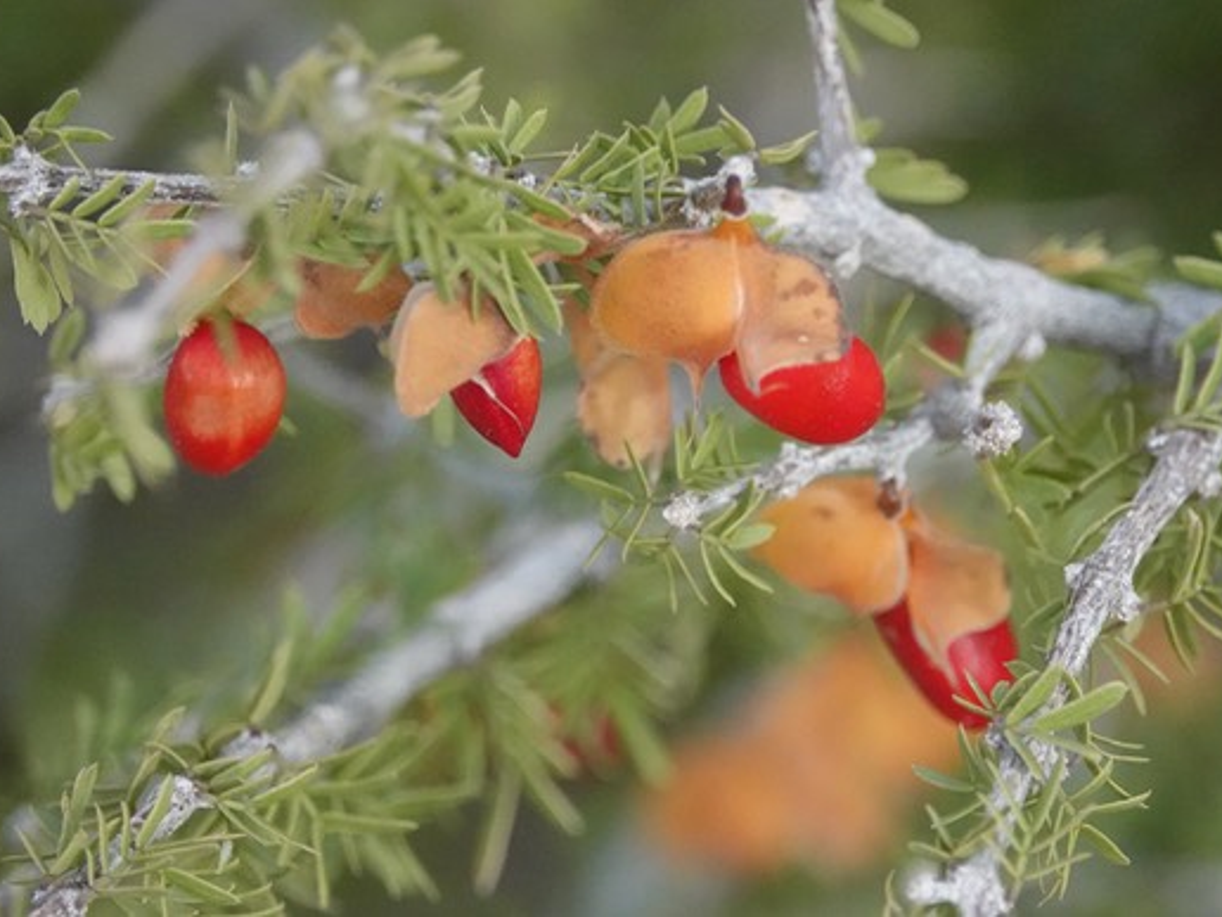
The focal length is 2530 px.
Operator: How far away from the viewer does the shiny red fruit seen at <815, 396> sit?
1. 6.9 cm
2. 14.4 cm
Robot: 2
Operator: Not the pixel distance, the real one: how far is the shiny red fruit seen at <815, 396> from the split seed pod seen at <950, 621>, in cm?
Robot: 2.2 cm
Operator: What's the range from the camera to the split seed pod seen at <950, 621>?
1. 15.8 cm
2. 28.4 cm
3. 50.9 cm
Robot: 1
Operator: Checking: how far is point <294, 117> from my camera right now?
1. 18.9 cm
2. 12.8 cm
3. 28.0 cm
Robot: 2
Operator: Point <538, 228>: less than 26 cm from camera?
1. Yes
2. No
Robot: 1
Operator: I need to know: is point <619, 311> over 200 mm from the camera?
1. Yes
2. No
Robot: 2
